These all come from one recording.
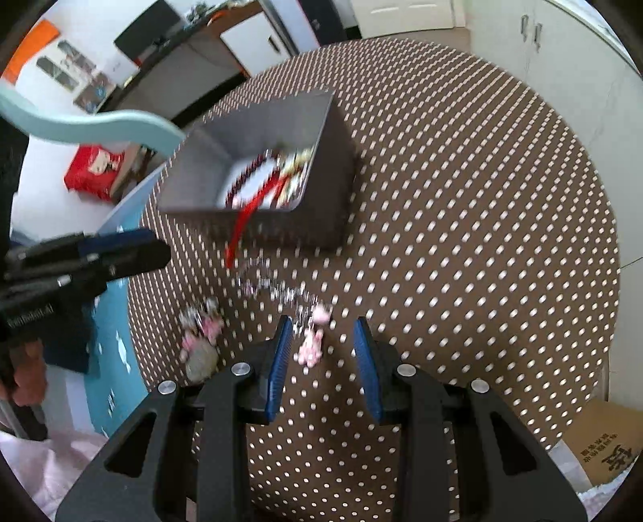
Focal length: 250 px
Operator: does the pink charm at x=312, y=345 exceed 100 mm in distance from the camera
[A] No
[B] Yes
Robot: [B]
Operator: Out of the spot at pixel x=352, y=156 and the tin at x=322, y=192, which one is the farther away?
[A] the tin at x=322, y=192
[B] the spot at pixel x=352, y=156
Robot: [B]
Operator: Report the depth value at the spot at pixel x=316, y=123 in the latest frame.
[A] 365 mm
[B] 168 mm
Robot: [B]
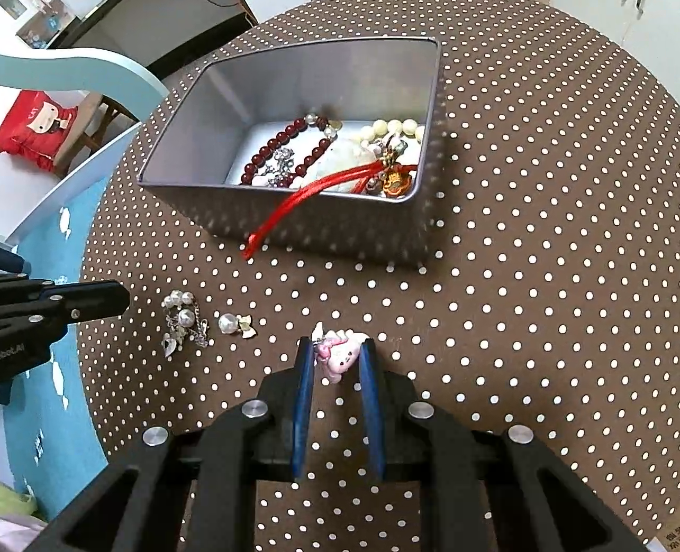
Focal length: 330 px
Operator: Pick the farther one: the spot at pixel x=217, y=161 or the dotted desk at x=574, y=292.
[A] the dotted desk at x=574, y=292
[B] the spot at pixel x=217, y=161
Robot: [B]
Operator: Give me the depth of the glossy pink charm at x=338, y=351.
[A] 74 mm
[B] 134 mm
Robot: [B]
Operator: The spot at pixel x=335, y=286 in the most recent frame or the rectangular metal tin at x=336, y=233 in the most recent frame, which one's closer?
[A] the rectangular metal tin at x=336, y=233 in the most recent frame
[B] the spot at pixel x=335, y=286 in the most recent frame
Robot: [A]
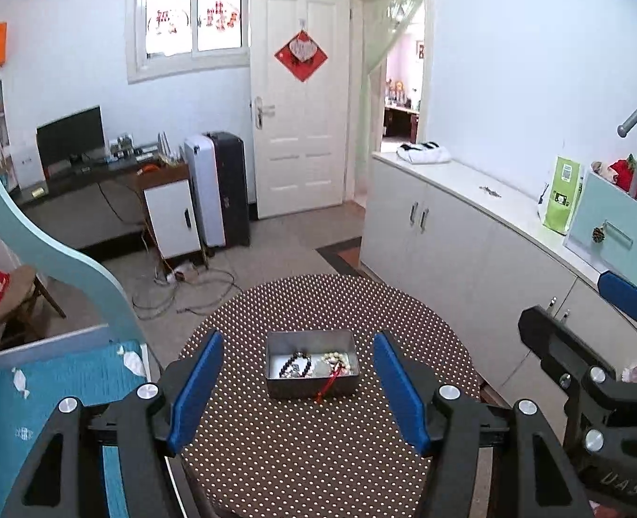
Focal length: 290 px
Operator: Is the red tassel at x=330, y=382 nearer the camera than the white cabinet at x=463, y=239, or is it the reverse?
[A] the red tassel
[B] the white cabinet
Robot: [A]
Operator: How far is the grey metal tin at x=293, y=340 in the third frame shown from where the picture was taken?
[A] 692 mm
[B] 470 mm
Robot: [B]
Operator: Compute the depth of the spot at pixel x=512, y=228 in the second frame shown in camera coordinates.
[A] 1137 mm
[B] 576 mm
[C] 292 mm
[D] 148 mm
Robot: [D]
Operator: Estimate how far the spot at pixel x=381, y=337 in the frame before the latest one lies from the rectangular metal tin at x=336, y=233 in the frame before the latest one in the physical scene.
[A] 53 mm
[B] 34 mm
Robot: [A]
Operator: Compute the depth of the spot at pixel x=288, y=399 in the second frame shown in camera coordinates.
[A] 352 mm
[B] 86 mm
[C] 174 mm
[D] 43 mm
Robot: [B]
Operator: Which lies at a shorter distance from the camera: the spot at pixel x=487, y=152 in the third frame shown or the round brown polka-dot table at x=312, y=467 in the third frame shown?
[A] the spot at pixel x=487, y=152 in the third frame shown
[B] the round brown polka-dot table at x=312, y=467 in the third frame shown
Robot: [B]
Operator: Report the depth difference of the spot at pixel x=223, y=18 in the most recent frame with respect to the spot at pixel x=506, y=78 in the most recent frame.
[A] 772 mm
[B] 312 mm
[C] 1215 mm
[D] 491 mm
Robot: [D]
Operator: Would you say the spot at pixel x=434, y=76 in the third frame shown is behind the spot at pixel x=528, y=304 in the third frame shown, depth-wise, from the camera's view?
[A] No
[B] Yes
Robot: [B]
